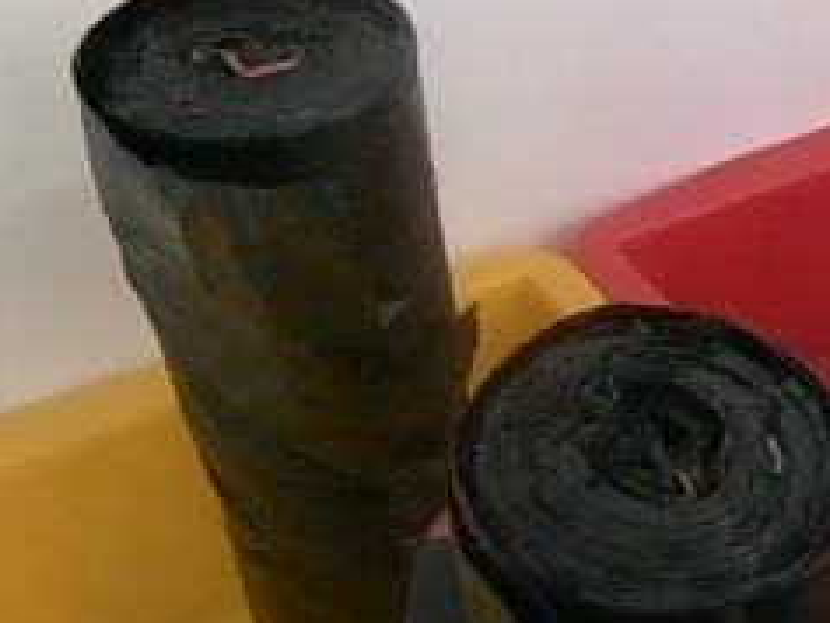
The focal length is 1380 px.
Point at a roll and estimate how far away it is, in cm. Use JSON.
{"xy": [250, 92], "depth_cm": 18.9}
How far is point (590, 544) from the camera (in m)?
0.140
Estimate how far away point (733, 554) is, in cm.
13.9
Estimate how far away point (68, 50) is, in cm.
23.8
